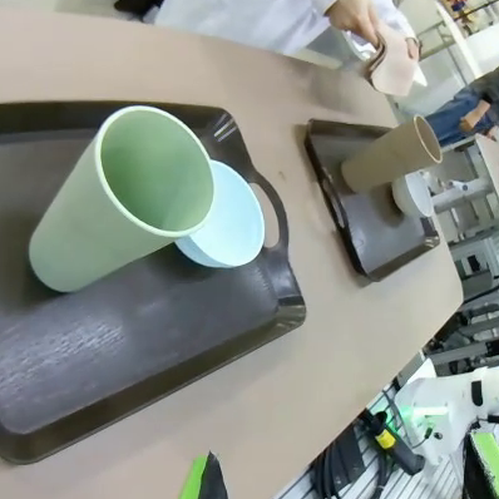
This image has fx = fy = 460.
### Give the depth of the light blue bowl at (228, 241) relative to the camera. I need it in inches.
17.1 in

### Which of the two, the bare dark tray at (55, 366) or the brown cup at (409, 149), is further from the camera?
the brown cup

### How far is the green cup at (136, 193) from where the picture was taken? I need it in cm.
32.1 cm

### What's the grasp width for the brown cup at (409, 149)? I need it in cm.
7.2 cm

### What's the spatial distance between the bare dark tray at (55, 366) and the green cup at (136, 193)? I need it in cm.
15.1 cm

